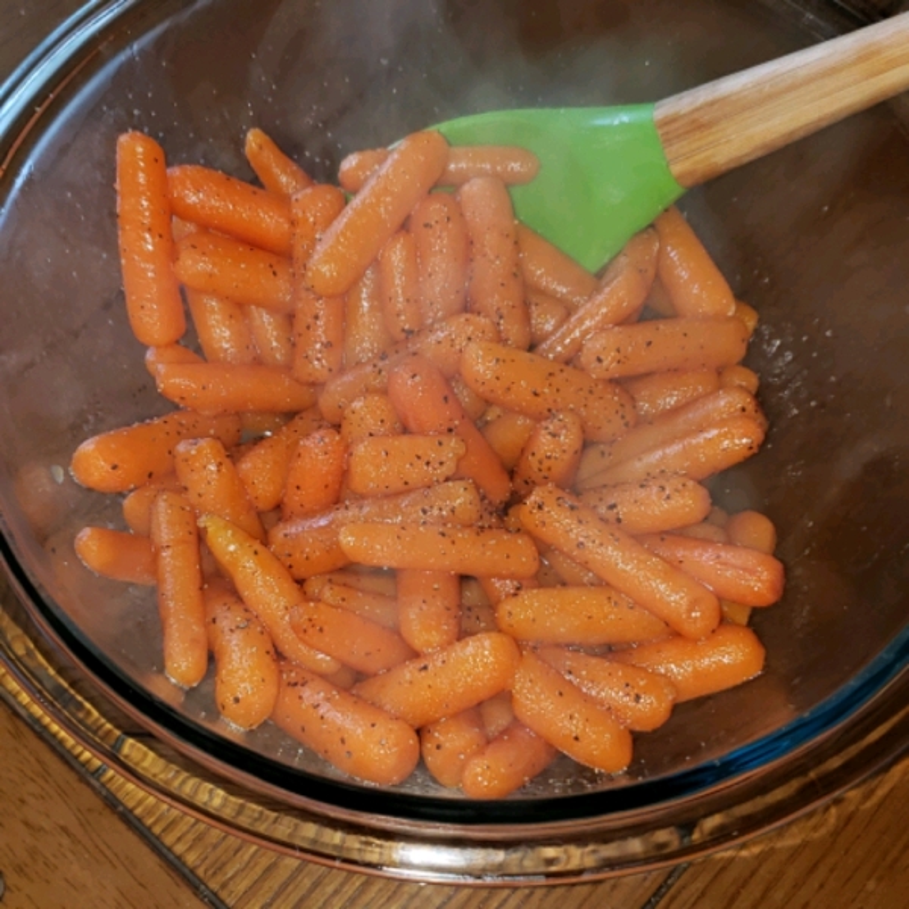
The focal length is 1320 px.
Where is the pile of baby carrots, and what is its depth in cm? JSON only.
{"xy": [429, 464], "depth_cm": 31.4}
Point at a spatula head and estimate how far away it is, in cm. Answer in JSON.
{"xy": [581, 171], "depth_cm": 34.4}
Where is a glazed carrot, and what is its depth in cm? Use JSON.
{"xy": [147, 243], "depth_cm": 32.3}
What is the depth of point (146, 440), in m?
0.32
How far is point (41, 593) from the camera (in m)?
0.28
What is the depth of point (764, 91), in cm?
31.0
